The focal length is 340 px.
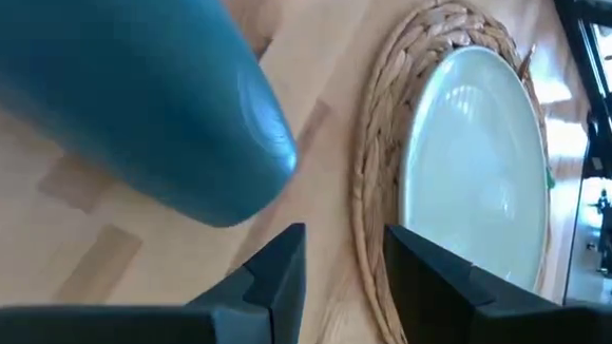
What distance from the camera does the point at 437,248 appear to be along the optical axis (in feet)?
0.28

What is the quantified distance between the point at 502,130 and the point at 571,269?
34.6 cm

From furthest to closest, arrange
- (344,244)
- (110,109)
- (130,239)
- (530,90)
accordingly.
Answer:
(530,90) > (344,244) > (130,239) > (110,109)

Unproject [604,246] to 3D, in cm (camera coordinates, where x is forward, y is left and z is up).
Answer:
(289.5, -265.8, -66.2)

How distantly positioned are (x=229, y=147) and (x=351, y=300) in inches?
6.19

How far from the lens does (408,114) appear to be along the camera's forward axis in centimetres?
25.8

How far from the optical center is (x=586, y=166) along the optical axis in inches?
23.53

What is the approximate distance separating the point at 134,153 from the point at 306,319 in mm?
143

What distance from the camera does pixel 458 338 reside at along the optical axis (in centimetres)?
6.2

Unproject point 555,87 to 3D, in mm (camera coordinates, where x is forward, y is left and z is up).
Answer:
(494, -372, 127)

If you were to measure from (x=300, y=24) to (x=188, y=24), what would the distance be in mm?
124

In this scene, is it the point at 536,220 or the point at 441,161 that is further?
the point at 536,220

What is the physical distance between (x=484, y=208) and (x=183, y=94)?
30.1 cm

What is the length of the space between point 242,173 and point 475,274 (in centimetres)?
7.4

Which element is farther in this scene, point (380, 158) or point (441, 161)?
point (441, 161)

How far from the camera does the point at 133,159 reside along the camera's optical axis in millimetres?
105

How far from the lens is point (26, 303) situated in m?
0.12

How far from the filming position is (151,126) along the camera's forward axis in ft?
0.32

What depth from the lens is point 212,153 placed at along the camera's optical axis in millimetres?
107

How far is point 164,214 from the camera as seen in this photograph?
6.09 inches

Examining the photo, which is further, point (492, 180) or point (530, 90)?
point (530, 90)

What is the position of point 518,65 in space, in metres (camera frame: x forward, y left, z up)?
(0.394, -0.251, 0.125)

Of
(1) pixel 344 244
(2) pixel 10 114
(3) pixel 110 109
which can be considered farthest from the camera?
(1) pixel 344 244
